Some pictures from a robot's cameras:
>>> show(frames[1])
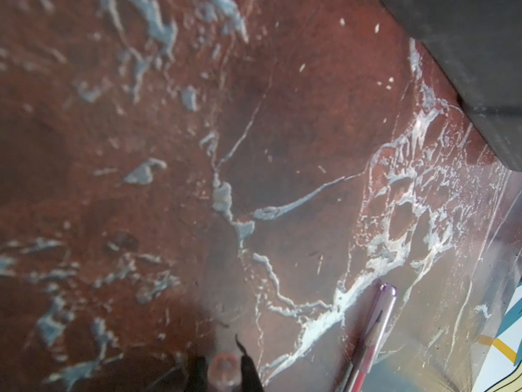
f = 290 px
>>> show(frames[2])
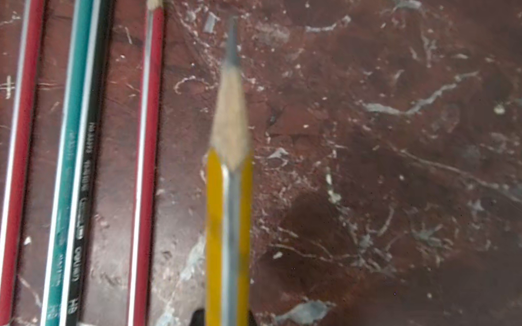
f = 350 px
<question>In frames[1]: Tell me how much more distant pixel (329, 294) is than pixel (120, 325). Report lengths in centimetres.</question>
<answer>It's 7 centimetres farther away.</answer>
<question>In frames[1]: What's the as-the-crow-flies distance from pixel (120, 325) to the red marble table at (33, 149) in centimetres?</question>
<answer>approx 5 centimetres</answer>
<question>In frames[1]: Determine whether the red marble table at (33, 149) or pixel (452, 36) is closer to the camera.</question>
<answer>It's the red marble table at (33, 149).</answer>
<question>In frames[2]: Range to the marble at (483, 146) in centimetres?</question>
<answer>About 13 centimetres.</answer>
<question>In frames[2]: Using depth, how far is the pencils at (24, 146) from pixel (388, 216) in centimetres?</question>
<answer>It comes to 14 centimetres.</answer>
